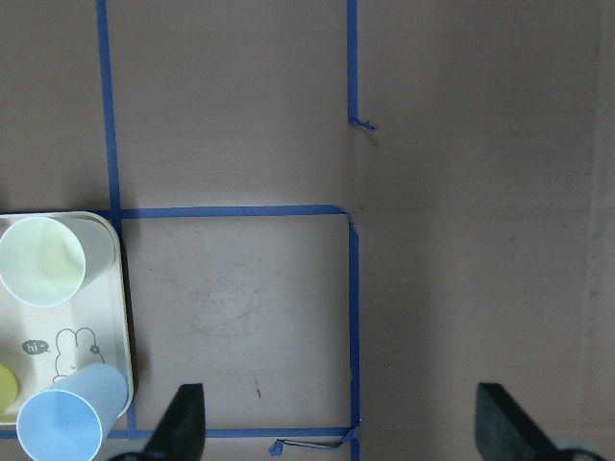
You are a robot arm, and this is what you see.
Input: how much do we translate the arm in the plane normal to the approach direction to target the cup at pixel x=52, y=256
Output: 27.7 cm left, 0.1 cm up
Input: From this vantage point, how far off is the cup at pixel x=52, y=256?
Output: 45.5 cm
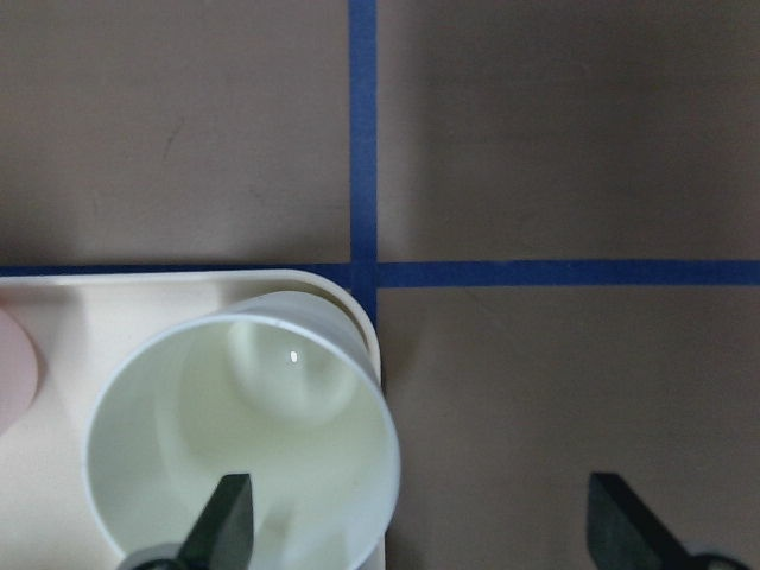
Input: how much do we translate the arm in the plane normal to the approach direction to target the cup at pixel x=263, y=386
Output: 5.8 cm left, 1.4 cm up
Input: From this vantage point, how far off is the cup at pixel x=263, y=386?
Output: 21.1 cm
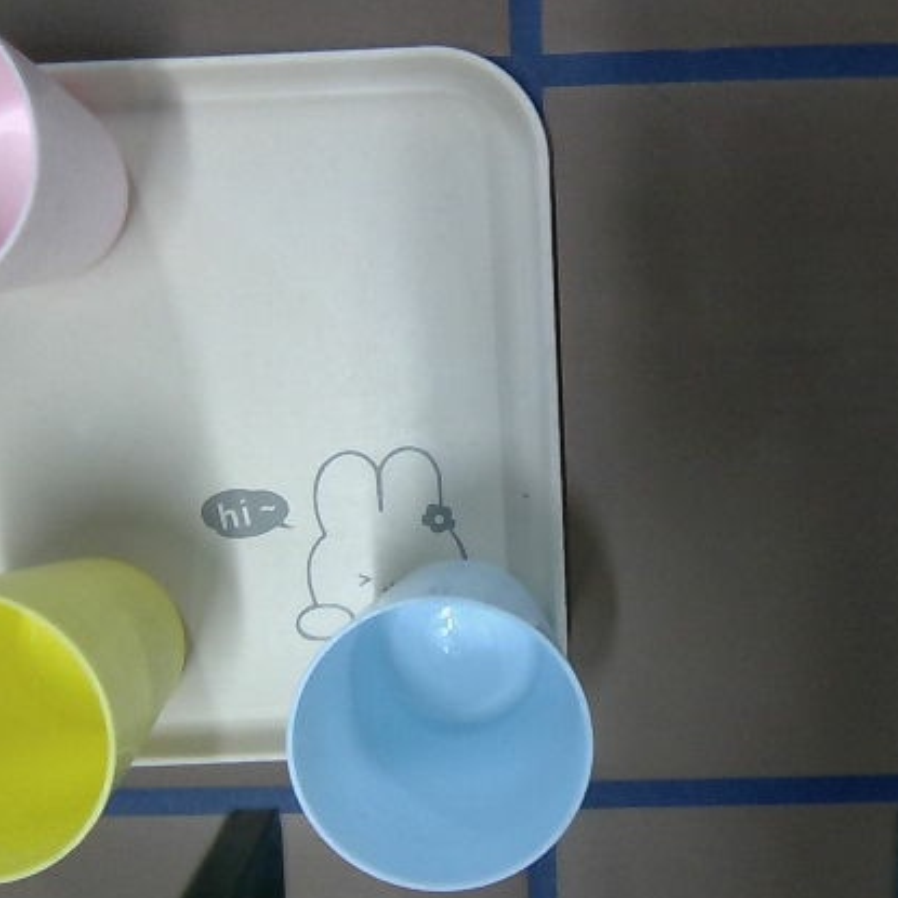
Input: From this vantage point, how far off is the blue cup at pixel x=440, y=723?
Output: 32.0 cm
